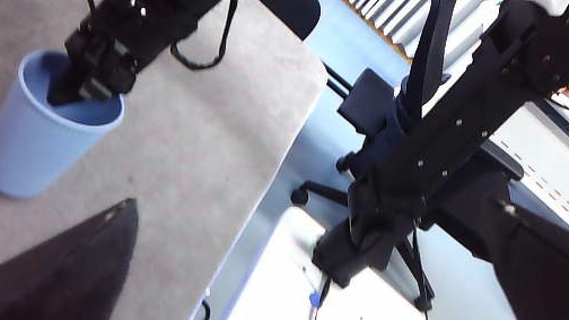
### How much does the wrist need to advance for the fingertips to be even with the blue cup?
9.2 in

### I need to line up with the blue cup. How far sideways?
7.9 in to the left

